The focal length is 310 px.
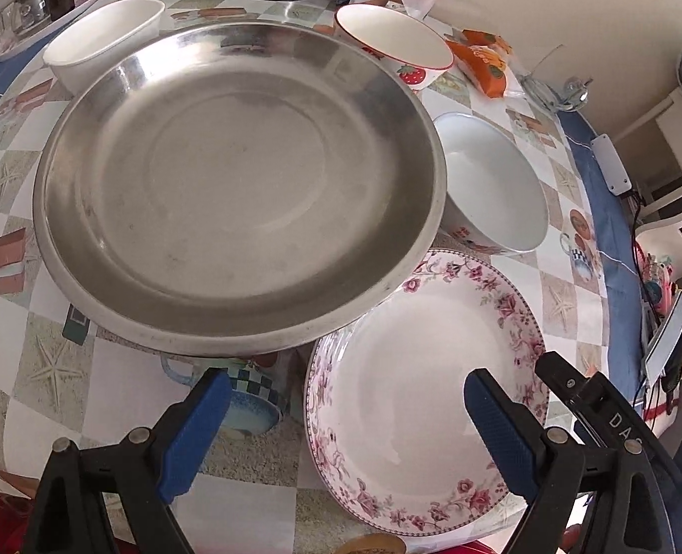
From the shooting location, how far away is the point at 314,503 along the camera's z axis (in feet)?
0.470

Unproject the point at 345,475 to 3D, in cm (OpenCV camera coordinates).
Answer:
(0.2, 10.7, 14.0)

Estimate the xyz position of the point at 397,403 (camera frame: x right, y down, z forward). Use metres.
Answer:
(0.034, 0.076, 0.172)

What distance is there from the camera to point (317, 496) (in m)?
0.145

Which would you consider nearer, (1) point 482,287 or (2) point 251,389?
(2) point 251,389

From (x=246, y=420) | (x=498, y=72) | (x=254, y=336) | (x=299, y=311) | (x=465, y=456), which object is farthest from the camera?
(x=498, y=72)

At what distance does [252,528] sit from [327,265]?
0.527 feet

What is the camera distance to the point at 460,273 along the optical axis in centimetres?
19.4

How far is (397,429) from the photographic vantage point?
16.7 cm

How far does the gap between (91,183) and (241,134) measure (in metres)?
0.097

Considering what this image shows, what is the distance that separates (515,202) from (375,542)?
27.2cm

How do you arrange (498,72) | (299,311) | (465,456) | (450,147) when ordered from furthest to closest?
(498,72)
(450,147)
(465,456)
(299,311)

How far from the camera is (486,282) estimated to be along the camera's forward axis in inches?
7.70

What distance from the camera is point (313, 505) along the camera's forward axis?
0.468 feet

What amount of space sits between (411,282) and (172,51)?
236 mm

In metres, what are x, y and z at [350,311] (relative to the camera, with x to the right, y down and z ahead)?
(0.003, 0.013, 0.119)

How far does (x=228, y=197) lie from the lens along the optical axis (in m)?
0.156

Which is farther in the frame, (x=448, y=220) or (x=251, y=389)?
(x=448, y=220)

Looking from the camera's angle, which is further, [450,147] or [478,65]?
[478,65]

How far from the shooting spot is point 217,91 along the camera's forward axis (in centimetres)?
17.2

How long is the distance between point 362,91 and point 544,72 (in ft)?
1.364

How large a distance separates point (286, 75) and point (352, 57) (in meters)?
0.050

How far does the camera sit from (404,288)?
0.615ft
